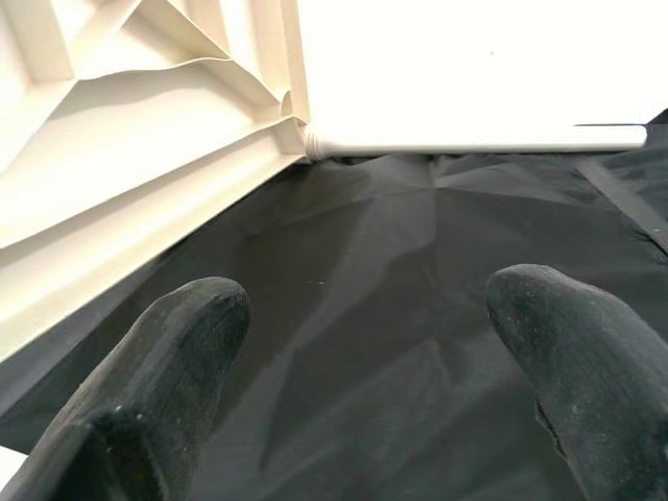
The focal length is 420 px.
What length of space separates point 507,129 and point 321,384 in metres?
0.441

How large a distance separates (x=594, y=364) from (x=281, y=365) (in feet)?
0.615

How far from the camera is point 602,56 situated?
505mm

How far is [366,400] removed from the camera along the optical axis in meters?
0.208

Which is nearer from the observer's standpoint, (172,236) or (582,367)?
(582,367)

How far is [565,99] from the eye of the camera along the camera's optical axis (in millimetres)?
532

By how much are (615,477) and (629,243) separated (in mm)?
269

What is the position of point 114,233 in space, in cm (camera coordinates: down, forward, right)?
(-0.9, 30.3, -15.6)

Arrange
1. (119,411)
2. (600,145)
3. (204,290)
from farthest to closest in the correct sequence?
(600,145) → (204,290) → (119,411)

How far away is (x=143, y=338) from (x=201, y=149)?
0.333 metres

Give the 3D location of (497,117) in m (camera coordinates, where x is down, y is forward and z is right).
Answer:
(-0.174, 0.564, 0.224)

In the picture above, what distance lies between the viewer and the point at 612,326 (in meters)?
0.067

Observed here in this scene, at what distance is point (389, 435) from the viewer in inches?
7.55

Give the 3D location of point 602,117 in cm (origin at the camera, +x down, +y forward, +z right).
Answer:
(-16.3, 52.6, 34.3)

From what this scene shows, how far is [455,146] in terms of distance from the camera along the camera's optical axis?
0.516m

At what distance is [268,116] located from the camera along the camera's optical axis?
48.9 cm

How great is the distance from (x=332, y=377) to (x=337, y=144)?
0.419 meters

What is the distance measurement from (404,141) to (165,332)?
20.40 inches

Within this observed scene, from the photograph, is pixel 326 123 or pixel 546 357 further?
pixel 326 123

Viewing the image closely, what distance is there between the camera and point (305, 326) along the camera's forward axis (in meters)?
0.256

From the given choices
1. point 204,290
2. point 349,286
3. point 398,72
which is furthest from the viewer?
point 398,72

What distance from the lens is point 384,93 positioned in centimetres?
59.1
